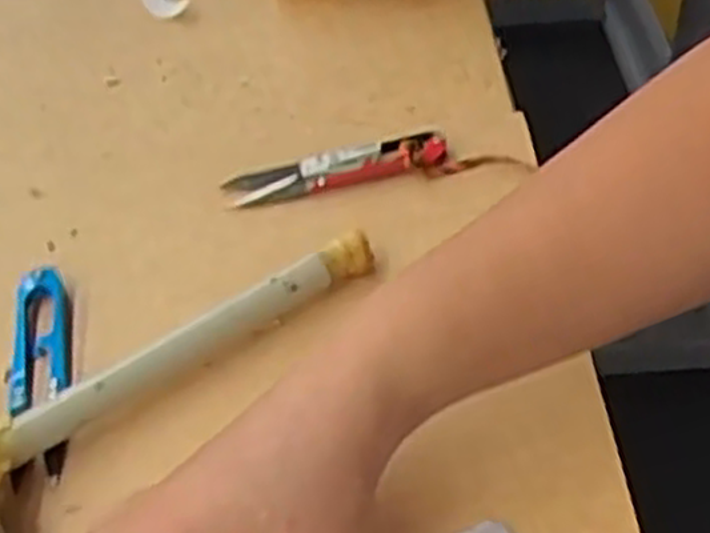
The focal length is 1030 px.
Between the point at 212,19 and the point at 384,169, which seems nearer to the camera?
the point at 384,169

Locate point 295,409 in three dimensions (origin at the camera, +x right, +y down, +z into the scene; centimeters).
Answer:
(-1.8, 4.3, 31.1)

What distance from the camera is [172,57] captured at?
545 mm

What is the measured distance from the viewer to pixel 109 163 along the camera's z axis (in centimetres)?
50.1

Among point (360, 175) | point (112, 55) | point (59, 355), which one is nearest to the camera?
point (59, 355)

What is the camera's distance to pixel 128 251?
18.27 inches

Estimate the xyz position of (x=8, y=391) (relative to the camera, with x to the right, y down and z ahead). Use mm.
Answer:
(-134, 48, 404)

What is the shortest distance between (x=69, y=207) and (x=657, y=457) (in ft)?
1.143

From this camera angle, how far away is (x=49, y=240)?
46.3cm

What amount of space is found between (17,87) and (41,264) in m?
0.122

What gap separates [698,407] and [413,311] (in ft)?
1.067

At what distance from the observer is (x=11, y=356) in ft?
1.379

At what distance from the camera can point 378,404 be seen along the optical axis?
1.028 feet

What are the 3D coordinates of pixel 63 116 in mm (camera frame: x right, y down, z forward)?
(-145, -75, 523)

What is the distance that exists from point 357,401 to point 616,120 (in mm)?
136

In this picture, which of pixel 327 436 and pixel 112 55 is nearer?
pixel 327 436

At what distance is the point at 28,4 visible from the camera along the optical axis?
58.3 centimetres

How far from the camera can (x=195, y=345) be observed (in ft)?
1.333

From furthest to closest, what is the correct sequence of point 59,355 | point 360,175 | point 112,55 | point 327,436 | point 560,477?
point 112,55
point 360,175
point 59,355
point 560,477
point 327,436

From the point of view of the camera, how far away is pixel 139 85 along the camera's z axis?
535 millimetres

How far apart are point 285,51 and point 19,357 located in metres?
0.222

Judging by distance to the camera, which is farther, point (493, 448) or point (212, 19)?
point (212, 19)

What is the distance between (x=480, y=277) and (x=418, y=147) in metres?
0.164
